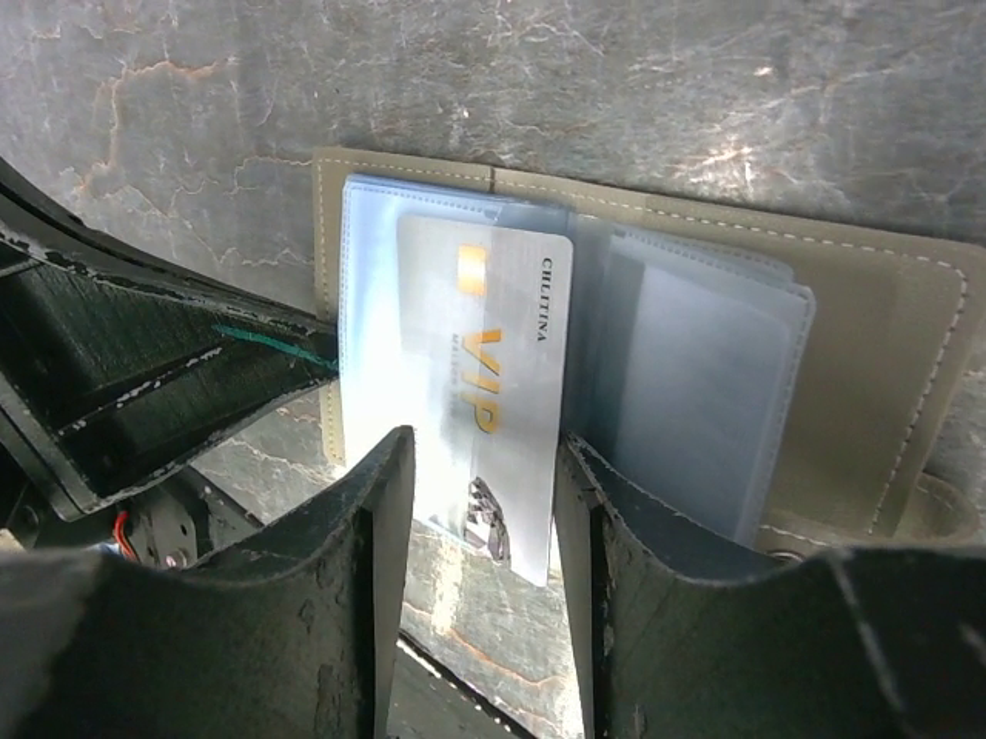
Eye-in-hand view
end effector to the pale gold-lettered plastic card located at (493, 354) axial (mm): 13
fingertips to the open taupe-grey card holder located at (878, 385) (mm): 85
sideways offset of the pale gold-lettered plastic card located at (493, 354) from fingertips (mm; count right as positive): 3
